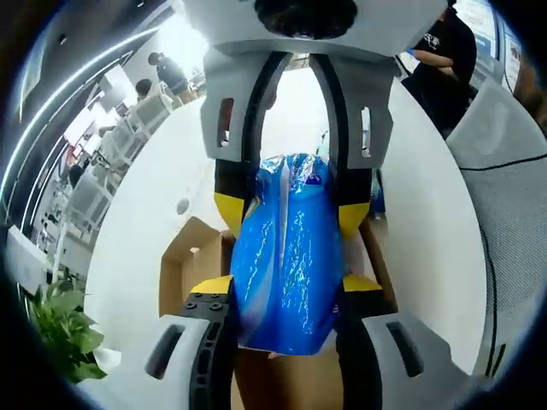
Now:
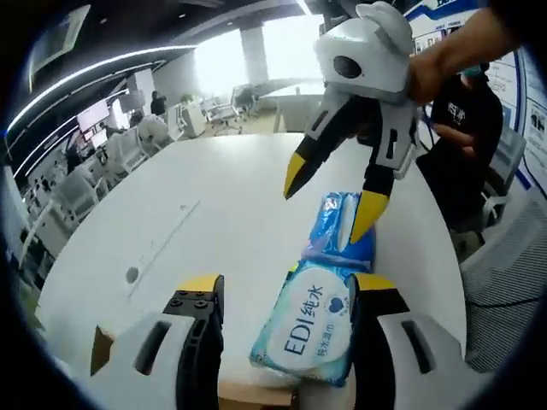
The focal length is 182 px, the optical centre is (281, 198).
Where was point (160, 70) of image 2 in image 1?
[129, 61]
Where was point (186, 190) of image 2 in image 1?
hidden
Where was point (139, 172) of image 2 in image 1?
[152, 143]
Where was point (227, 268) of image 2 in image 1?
hidden
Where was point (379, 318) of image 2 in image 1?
on the gripper
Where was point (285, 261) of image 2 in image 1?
[313, 147]
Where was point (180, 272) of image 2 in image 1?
hidden
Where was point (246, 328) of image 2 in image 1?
hidden
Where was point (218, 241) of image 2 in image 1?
hidden
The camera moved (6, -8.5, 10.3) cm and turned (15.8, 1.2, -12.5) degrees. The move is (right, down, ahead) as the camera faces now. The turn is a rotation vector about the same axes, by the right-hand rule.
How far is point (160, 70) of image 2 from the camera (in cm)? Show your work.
In image 1: (129, 61)
Lens distortion: too large to triangulate
Depth by eye ~ 371.4 cm
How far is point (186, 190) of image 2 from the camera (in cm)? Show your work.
In image 1: hidden, so can't triangulate
Depth by eye ~ 46.1 cm
